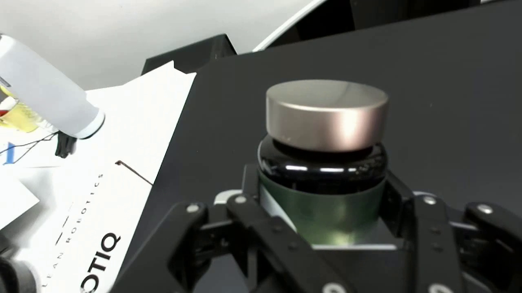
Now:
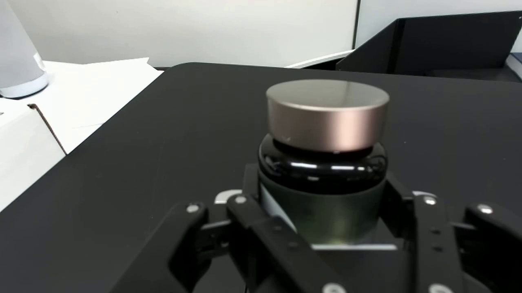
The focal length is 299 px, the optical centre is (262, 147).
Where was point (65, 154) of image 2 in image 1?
[151, 185]
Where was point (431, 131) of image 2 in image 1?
[457, 85]
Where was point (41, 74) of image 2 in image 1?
[97, 111]
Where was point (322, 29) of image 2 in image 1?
out of view
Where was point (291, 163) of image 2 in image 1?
moved
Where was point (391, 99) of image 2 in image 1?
[413, 54]
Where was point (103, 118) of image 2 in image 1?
[162, 139]
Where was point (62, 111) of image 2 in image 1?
[128, 140]
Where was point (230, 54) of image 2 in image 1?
[238, 12]
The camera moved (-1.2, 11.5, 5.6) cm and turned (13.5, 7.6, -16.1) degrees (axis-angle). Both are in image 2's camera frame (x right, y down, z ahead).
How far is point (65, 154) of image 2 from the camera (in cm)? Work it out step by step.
In image 1: (151, 185)
Lens distortion: small
Without the rotation = (151, 185) rotated by (-13.5, -7.6, 16.1) degrees = (79, 221)
Parallax in y = 221 - 154 = 67 px
Pixels from centre = 221 - 147 = 74 px
Depth = (focal length * move down - pixels from centre * move ahead) / parallax = (299 * 11.5 - 74 * 5.6) / 67 = (3438.5 - 414.4) / 67 = 3024.1 / 67 = 45.1 cm
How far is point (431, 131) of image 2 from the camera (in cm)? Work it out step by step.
In image 1: (457, 85)
Lens distortion: small
Without the rotation = (457, 85) rotated by (-13.5, -7.6, 16.1) degrees = (404, 204)
Parallax in y = 204 - 131 = 73 px
Pixels from centre = 204 - 147 = 57 px
Depth = (focal length * move down - pixels from centre * move ahead) / parallax = (299 * 11.5 - 57 * 5.6) / 73 = (3438.5 - 319.2) / 73 = 3119.3 / 73 = 42.7 cm
